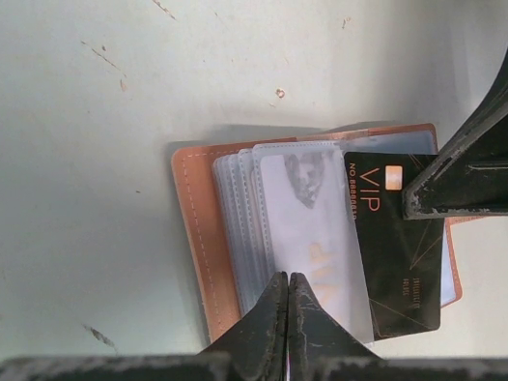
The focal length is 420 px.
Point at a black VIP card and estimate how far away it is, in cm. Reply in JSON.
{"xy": [400, 244], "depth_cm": 19.5}
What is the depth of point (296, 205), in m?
0.16
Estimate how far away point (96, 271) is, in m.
0.13
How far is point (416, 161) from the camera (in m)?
0.20
